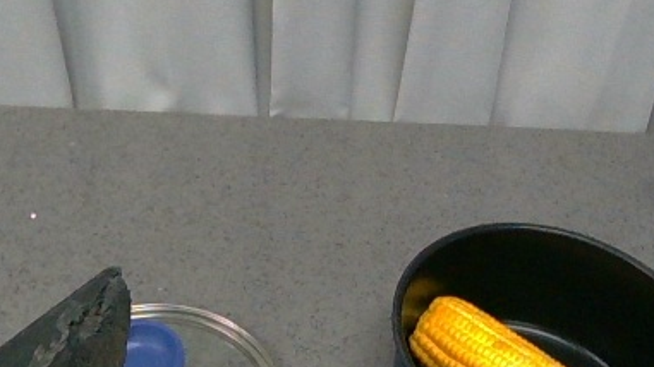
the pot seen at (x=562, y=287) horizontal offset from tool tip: 13.0 cm to the right
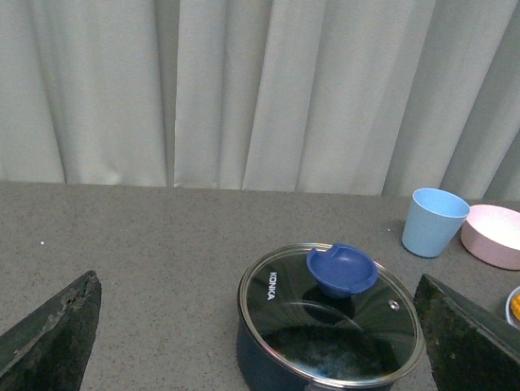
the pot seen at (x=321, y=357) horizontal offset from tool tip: 7.4 cm to the right
